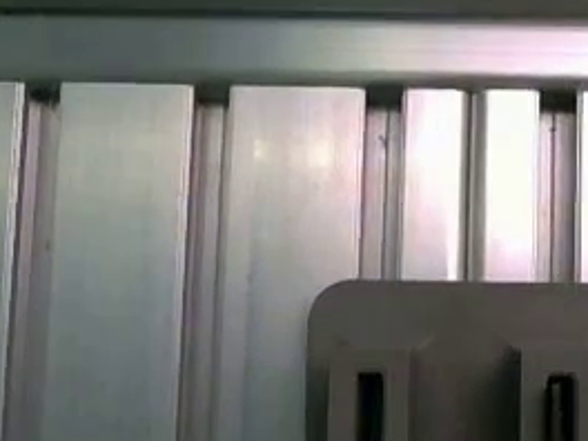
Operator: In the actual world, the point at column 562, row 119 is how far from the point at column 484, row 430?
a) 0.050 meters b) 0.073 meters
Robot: b) 0.073 meters
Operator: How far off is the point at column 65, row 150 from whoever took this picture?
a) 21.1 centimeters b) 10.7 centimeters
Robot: a) 21.1 centimeters
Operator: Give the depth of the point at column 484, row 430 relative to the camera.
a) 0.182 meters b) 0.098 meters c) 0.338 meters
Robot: a) 0.182 meters
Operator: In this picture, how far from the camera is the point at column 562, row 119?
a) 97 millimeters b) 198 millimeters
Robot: b) 198 millimeters
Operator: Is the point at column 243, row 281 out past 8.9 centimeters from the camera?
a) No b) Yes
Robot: b) Yes
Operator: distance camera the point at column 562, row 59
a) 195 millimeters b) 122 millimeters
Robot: a) 195 millimeters
